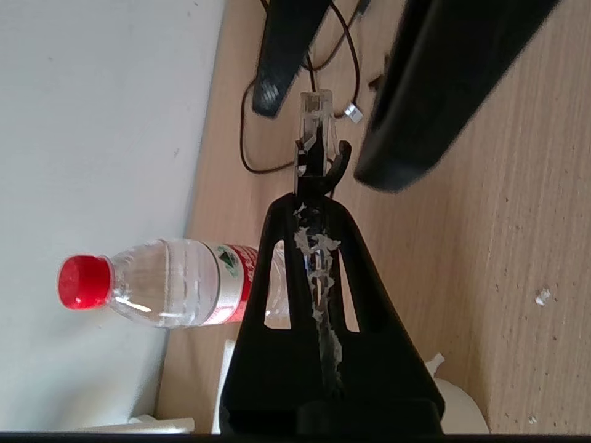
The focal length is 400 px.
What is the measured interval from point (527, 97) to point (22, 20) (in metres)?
0.44

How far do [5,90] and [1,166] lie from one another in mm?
71

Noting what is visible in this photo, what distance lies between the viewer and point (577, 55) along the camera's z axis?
282 millimetres

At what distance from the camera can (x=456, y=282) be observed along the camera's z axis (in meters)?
0.31

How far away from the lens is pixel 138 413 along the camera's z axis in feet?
1.60

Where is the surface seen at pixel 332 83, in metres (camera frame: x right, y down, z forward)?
(0.037, -0.140, 0.408)

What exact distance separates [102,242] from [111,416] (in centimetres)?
21.2

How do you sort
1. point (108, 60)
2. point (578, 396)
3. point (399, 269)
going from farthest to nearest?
point (108, 60)
point (399, 269)
point (578, 396)

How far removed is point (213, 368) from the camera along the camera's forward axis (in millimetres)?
452

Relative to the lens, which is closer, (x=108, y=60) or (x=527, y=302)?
(x=527, y=302)

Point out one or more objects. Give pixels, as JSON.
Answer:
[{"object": "ethernet cable", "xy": [314, 132]}]

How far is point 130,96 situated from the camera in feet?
1.46

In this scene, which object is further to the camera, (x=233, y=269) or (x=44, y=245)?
(x=44, y=245)

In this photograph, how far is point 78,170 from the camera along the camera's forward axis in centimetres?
40.9

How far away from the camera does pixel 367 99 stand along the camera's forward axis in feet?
1.25

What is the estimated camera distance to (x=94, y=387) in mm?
442

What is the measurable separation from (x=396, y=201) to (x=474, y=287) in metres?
0.09

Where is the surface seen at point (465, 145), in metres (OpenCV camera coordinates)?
(0.131, -0.059, 0.319)
